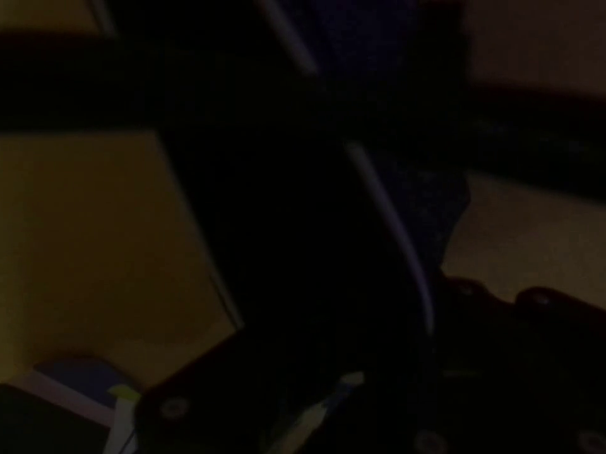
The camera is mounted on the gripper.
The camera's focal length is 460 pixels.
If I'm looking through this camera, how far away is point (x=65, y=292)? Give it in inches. About 12.7 inches
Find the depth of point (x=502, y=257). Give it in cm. About 22.0 centimeters
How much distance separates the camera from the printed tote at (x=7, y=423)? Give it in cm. About 29.5 centimeters
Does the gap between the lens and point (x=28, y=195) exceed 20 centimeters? Yes
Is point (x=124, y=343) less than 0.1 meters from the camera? No
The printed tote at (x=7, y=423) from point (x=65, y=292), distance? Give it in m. About 0.085 meters
